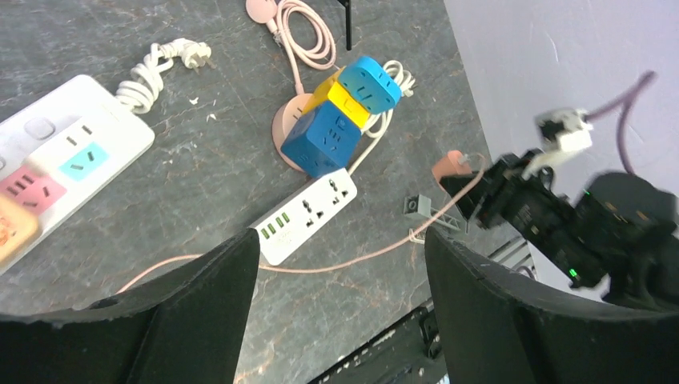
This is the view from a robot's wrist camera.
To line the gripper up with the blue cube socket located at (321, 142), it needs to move 2 cm left.
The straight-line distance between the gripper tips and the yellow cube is 28 cm.
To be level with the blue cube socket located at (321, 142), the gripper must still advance 20 cm.
